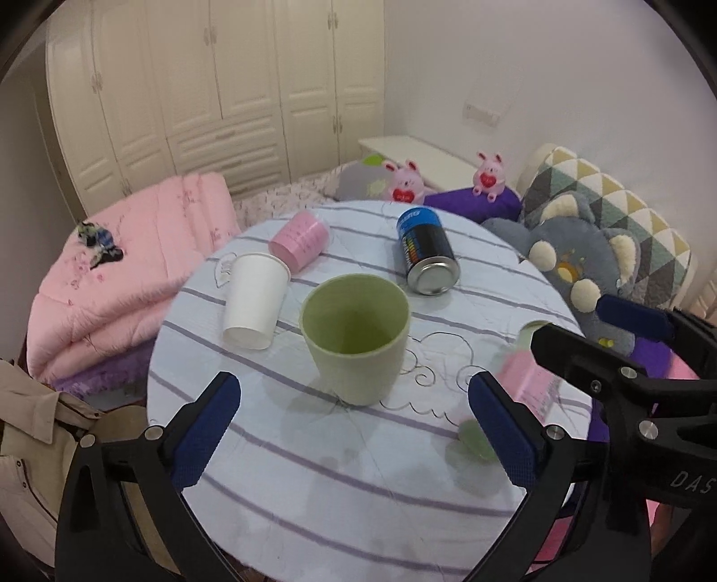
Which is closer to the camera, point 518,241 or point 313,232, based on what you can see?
point 313,232

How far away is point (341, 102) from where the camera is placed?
5.302ft

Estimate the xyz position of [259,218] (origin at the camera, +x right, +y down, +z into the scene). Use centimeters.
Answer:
(-46.2, -38.0, 127.2)

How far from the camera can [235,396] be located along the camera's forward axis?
101mm

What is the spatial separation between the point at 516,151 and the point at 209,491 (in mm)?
1456

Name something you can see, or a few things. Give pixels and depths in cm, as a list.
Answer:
- round striped table (313,492): 18.1 cm
- pink cup (300,241): 33.8 cm
- pink quilt (125,278): 60.1 cm
- white paper cup (255,307): 25.8 cm
- light green cup (356,334): 24.9 cm

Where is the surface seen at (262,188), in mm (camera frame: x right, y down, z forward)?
(-655, -775, 1817)

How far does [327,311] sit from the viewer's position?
220 millimetres

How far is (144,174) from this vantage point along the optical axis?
1.317m

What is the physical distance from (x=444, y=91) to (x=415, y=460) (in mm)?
1698

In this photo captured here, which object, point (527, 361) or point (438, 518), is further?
point (527, 361)

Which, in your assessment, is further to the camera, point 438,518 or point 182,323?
point 182,323

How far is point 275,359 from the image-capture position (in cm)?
27.4

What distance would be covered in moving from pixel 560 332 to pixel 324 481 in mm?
203

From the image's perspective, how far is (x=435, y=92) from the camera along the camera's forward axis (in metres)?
1.250

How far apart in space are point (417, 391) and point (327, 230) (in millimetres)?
231

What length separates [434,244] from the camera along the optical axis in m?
0.306

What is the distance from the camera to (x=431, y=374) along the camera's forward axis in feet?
0.847
